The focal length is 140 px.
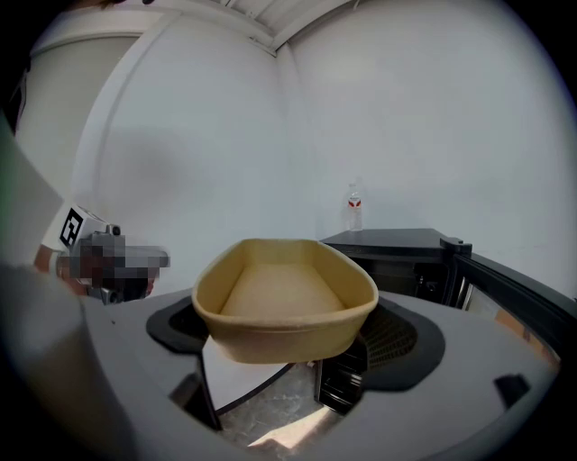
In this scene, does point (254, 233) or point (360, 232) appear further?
point (254, 233)

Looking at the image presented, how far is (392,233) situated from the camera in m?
0.412

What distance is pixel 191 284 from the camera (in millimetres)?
431

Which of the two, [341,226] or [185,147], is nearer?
[185,147]

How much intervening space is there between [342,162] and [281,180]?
348 mm

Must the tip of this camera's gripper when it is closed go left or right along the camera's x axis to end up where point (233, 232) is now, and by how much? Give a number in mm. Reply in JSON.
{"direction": "left", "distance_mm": 233}

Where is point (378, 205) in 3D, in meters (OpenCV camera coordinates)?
(0.410, -0.101, 0.559)

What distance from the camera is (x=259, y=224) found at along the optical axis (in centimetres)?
65.9

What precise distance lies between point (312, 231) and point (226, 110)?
2.602 ft

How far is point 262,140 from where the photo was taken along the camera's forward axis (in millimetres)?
673

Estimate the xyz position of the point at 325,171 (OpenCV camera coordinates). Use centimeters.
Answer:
(20.7, -31.6, 72.0)

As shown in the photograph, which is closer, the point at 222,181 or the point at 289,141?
the point at 222,181

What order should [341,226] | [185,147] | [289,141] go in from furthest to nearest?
[289,141]
[341,226]
[185,147]

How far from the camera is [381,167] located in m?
0.519

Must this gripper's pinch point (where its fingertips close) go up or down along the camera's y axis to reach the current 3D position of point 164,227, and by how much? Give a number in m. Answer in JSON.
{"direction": "up", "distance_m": 0.054}

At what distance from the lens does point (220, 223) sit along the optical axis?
526mm

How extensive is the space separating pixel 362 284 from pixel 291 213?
0.741m

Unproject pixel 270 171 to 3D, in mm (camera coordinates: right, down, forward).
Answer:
(-104, -307, 708)

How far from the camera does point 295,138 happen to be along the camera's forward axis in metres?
0.784

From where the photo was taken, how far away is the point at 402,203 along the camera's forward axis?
48.3cm

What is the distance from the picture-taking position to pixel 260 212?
26.18 inches

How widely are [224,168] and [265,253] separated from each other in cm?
52.0

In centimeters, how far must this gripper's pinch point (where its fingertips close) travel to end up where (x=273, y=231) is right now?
62.1

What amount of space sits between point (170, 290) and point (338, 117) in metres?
1.114

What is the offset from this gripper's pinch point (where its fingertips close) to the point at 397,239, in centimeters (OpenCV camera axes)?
(30.3, -1.9, 20.9)

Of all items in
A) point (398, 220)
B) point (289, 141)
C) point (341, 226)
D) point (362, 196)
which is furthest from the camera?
point (289, 141)

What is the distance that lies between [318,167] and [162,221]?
31.06 inches
